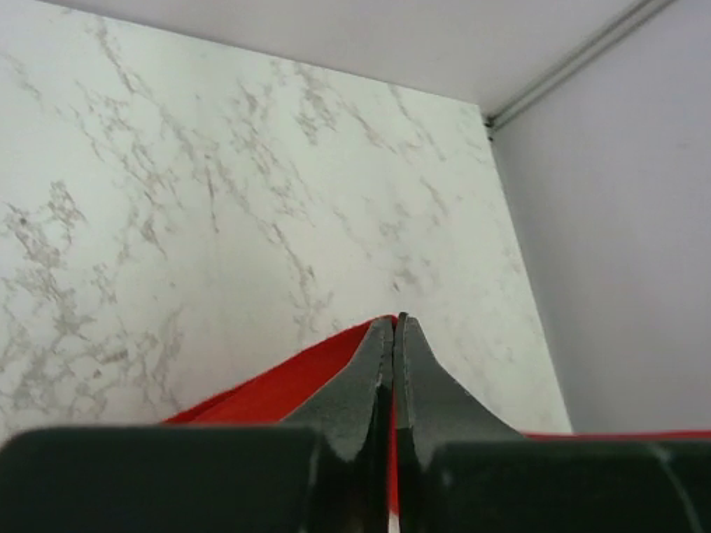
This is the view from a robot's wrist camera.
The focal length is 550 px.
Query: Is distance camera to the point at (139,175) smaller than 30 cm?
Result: Nope.
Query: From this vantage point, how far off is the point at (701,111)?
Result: Approximately 72.7 cm.
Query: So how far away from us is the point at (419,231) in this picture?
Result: Approximately 80.1 cm.
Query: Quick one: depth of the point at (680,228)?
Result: Approximately 75.1 cm.
